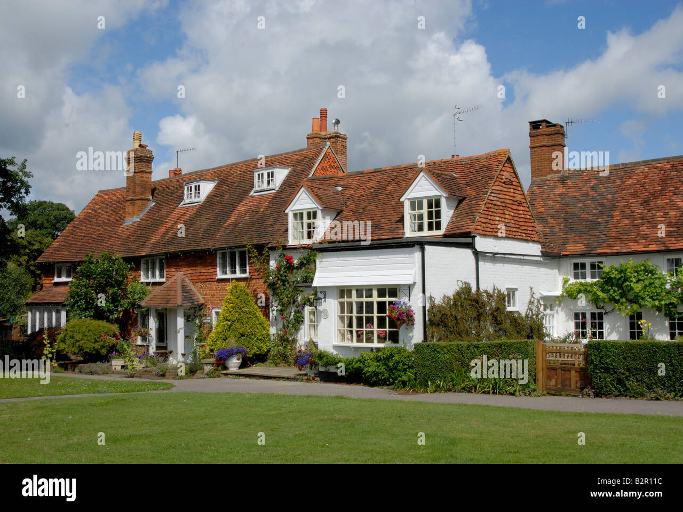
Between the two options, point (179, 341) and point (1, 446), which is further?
point (179, 341)

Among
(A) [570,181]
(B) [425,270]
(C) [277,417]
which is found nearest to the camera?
(C) [277,417]

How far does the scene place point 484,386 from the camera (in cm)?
1720

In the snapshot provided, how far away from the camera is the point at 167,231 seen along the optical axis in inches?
1224

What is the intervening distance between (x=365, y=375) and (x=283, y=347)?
19.5ft

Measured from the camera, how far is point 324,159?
29.7 meters

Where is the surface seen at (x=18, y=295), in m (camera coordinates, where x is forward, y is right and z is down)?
(51.96, -25.46, 3.13)

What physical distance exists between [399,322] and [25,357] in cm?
2053

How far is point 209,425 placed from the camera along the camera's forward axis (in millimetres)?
12354

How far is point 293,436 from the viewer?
11055 mm

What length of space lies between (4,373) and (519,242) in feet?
64.8

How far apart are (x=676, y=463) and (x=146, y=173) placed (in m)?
31.0

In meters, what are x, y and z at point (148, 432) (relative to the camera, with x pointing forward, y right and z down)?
(11.66, -3.41, 3.13)

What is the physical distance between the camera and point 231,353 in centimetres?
2371

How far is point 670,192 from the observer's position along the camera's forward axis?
80.9ft

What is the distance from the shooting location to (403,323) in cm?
1947

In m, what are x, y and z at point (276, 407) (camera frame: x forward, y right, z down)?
(14.57, -1.45, 3.36)

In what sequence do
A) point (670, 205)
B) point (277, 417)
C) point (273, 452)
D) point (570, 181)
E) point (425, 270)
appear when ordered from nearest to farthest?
point (273, 452), point (277, 417), point (425, 270), point (670, 205), point (570, 181)

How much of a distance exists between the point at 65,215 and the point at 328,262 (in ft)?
174

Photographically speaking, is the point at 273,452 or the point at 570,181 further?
the point at 570,181

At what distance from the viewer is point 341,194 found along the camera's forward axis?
88.3ft

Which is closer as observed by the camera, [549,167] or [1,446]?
[1,446]

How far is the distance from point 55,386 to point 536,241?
1735 cm
